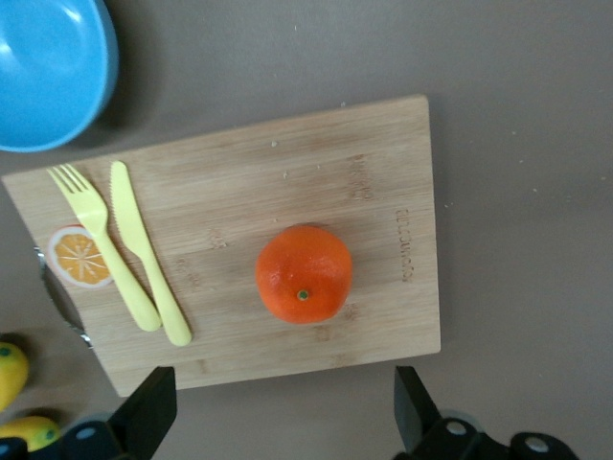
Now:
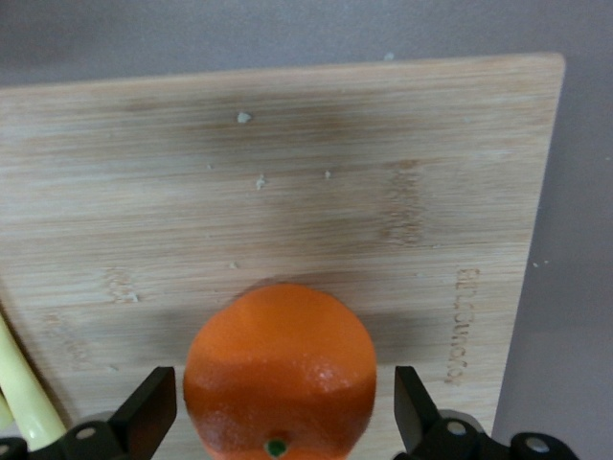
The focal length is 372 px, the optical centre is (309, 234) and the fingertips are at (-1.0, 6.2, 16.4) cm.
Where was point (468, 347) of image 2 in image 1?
[412, 257]
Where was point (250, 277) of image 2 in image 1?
[284, 226]
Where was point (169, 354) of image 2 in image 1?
[243, 277]
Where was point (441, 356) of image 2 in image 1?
[397, 264]
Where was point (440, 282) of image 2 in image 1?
[387, 219]
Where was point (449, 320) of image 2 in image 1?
[397, 241]
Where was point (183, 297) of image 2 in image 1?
[250, 241]
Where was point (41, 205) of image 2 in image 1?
[177, 198]
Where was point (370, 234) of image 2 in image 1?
[345, 195]
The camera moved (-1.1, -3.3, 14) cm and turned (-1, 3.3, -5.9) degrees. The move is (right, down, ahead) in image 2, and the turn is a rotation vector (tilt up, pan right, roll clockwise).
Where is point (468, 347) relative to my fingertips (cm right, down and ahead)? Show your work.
Same point in image 1: (412, 257)
Lens distortion: small
With the camera's turn undone = (412, 257) rotated by (1, -3.3, 5.9) degrees = (387, 259)
Parallax in y = 259 - 347 = -88 px
Pixels from centre = 259 - 234 = 25 px
Depth = (focal length * move down - pixels from centre * move ahead) / parallax = (372 * (-3.3) - 25 * 14) / (-88) = (-1227.6 - 350) / (-88) = -1577.6 / (-88) = 17.9 cm
Right of the camera = (x - centre x) * depth / focal length = (468 - 309) * 17.9 / 372 = 7.7 cm
Down from the camera = (y - centre y) * depth / focal length = (347 - 234) * 17.9 / 372 = 5.4 cm
Offset = (right, down, depth) - fingertips = (7.7, 5.4, 17.9) - (-1.0, 6.2, 16.4) = (8.7, -0.8, 1.5) cm
Between the fingers? no
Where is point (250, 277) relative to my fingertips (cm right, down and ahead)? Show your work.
Same point in image 1: (284, 226)
Lens distortion: small
With the camera's turn undone = (284, 226) rotated by (1, -3.3, 5.9) degrees = (264, 216)
Parallax in y = 216 - 277 = -61 px
Pixels from centre = 216 - 234 = -18 px
Depth = (focal length * move down - pixels from centre * move ahead) / parallax = (372 * (-3.3) - (-18) * 14) / (-61) = (-1227.6 - (-252)) / (-61) = -975.6 / (-61) = 16.0 cm
Right of the camera = (x - centre x) * depth / focal length = (250 - 309) * 16.0 / 372 = -2.5 cm
Down from the camera = (y - centre y) * depth / focal length = (277 - 234) * 16.0 / 372 = 1.8 cm
Offset = (right, down, depth) - fingertips = (-2.5, 1.8, 16.0) - (-1.0, 6.2, 16.4) = (-1.5, -4.4, -0.4) cm
Between the fingers? no
